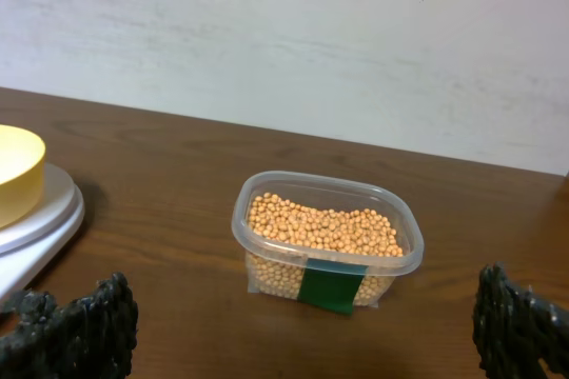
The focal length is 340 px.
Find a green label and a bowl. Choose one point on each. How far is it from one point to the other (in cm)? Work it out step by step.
Green label: at (328, 290), depth ≈ 27.8 cm
Bowl: at (4, 148), depth ≈ 30.6 cm
Difference across the image ≈ 31.3 cm
Depth difference = 30.6 − 27.8 = 2.8 cm
Distance = √(difference across the image² + depth difference²) = √(31.3² + 2.8²) = 31.4 cm
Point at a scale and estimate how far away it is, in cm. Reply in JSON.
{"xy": [7, 254], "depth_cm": 26.4}
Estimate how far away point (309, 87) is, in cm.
58.3
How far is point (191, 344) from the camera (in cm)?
25.3
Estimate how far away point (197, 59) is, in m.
0.555
